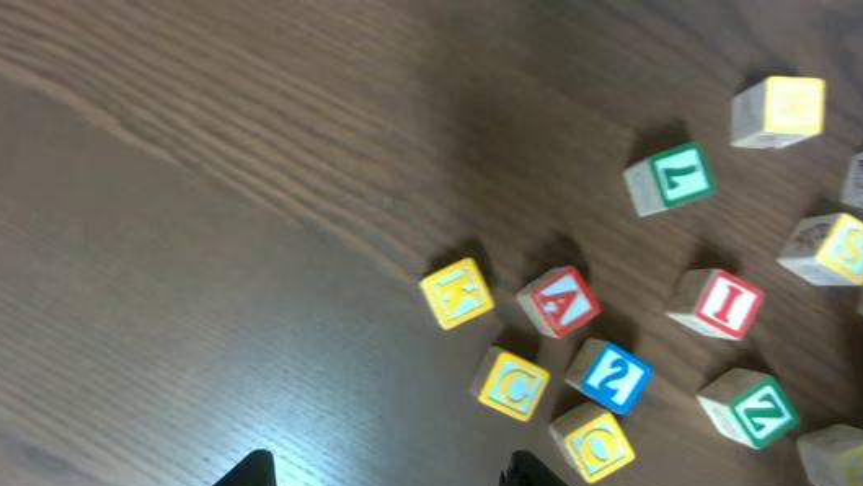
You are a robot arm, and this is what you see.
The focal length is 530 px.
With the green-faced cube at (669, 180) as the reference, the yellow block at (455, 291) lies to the left in the picture.
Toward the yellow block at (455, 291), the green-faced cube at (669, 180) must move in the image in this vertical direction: down.
